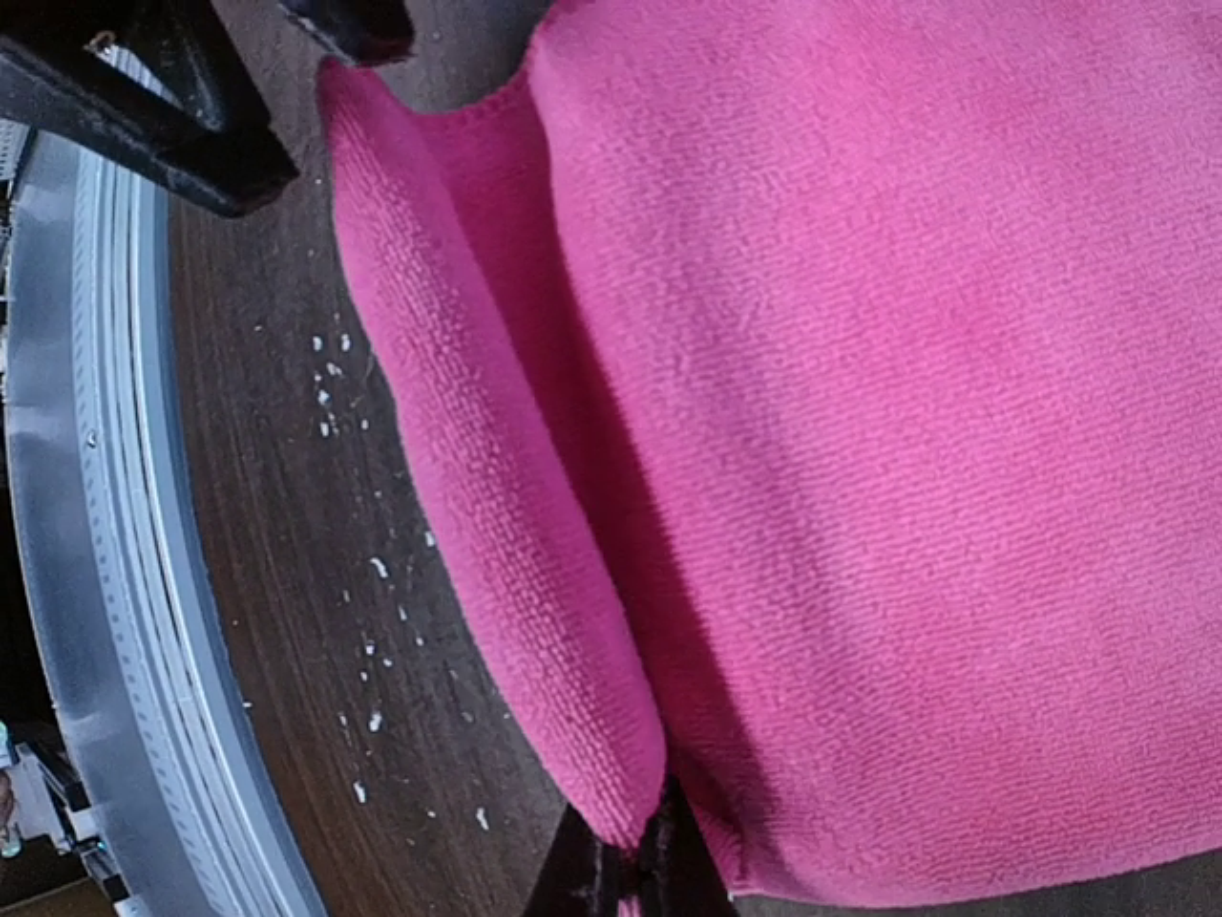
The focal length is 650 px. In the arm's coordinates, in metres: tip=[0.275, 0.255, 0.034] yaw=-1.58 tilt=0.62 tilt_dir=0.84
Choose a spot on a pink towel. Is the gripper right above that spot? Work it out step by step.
Pink towel: at (795, 319)
Going straight down, the gripper lands at: (692, 741)
Offset right in the picture: about 0.022 m
Offset up in the picture: about 0.073 m
Picture right, in the arm's axes = (cos(yaw), sin(yaw)) = (cos(-1.58), sin(-1.58)) = (-0.009, -1.000)
Picture up, in the arm's axes = (-sin(yaw), cos(yaw)) = (1.000, -0.009)
Move = offset right * picture right + offset up * picture up = 0.022 * (-0.009, -1.000) + 0.073 * (1.000, -0.009) = (0.073, -0.023) m
Goal = tip + move = (0.275, 0.255) + (0.073, -0.023) = (0.348, 0.232) m
Distance to move = sqrt(0.073^2 + (-0.023)^2) = 0.077 m
Lined up (within 0.02 m)? 0.077 >= 0.02, so no
